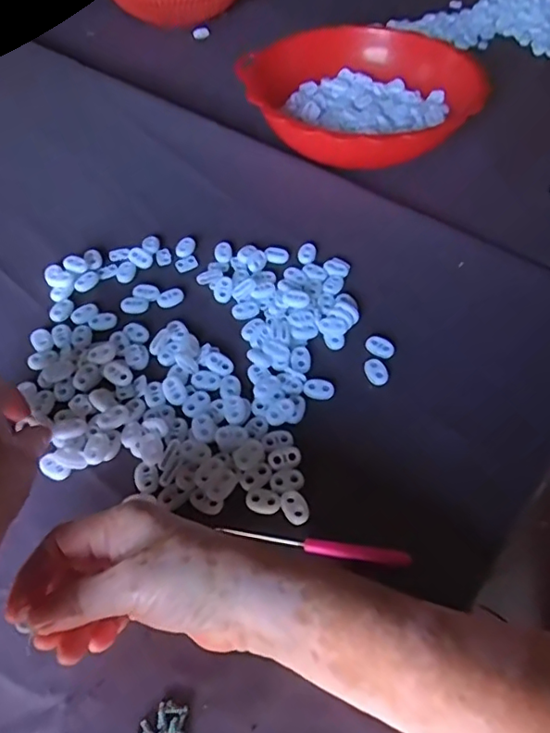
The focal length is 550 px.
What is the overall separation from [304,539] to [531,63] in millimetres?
739

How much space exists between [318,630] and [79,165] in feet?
1.68

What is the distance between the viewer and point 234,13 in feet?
2.85

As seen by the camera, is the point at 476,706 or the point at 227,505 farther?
the point at 227,505

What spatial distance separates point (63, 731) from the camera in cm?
28.1

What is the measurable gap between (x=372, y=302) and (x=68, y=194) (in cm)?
31.8

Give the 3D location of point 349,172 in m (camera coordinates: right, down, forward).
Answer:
(0.074, -0.193, 0.545)

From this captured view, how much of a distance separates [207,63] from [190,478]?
706 mm

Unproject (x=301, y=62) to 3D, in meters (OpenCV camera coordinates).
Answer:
(0.030, -0.351, 0.634)

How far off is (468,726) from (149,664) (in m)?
0.16

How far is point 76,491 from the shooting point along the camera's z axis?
0.36 meters

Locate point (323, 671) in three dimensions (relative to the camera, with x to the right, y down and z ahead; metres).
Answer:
(0.023, 0.143, 0.258)

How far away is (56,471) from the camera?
36.6 centimetres

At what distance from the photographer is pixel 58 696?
0.29 m

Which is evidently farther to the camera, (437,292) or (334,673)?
(437,292)

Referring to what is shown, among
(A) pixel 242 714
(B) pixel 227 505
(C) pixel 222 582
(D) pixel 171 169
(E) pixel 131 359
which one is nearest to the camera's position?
(C) pixel 222 582

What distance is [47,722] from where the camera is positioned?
0.929 ft

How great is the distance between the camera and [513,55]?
0.76m

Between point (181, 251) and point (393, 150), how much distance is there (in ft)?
0.72

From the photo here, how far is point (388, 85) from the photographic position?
64.6cm

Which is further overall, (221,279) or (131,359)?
(221,279)

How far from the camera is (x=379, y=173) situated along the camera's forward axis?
53.5cm

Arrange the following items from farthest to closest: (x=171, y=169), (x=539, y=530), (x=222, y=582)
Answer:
(x=539, y=530)
(x=171, y=169)
(x=222, y=582)
